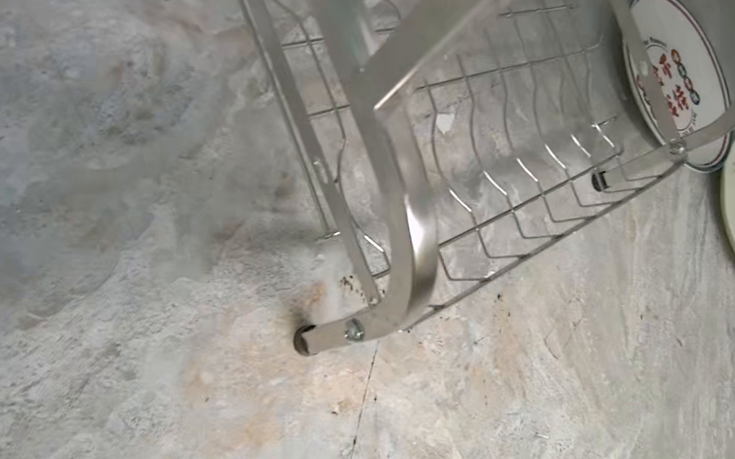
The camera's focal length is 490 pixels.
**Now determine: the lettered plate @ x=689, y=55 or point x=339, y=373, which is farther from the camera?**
lettered plate @ x=689, y=55

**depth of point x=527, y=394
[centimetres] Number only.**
34.2

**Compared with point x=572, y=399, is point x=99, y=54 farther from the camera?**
no

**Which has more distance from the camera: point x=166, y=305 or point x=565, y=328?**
point x=565, y=328

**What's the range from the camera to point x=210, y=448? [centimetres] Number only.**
24.5

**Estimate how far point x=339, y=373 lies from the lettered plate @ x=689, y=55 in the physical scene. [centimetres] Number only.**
55.2

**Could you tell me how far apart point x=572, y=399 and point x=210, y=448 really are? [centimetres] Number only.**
26.4

